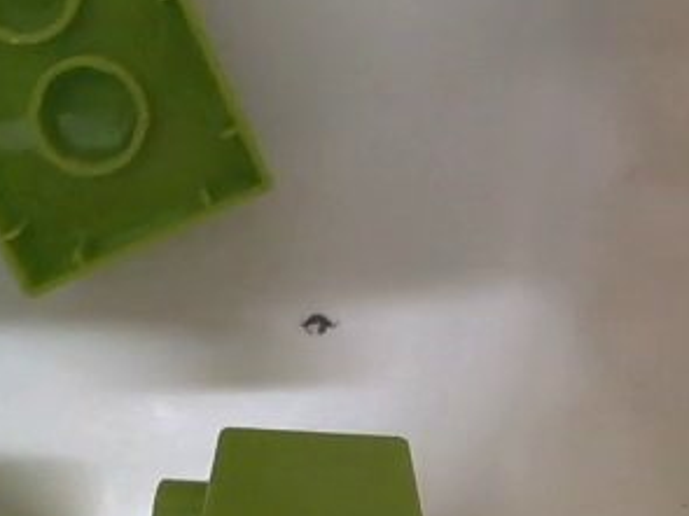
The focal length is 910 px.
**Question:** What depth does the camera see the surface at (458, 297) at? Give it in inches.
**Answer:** About 4.8 in.

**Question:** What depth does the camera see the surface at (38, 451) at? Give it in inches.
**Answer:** About 4.7 in.

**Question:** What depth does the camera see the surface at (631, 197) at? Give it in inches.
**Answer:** About 4.7 in.

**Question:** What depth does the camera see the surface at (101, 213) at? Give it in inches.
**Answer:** About 4.0 in.

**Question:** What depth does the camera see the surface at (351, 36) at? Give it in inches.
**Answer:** About 4.4 in.

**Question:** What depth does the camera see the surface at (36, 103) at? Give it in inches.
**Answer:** About 3.8 in.

